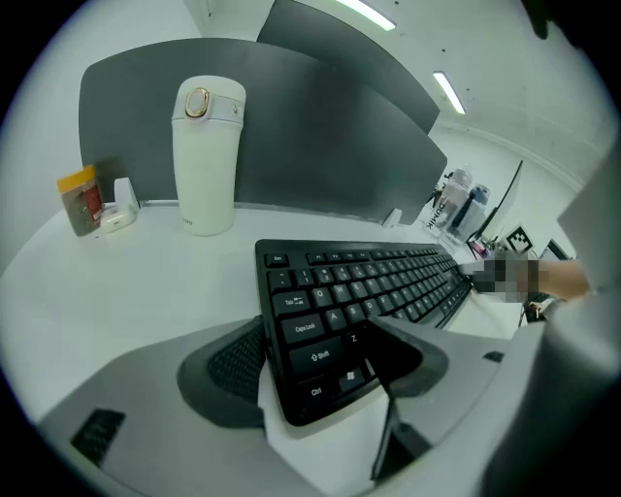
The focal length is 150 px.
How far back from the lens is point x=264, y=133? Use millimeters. 170 mm
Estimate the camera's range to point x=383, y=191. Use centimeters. 31.0 cm
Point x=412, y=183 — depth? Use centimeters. 31.8 cm
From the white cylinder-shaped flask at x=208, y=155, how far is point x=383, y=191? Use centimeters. 33.7 cm
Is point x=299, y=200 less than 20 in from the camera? yes
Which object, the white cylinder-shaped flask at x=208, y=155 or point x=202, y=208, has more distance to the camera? point x=202, y=208
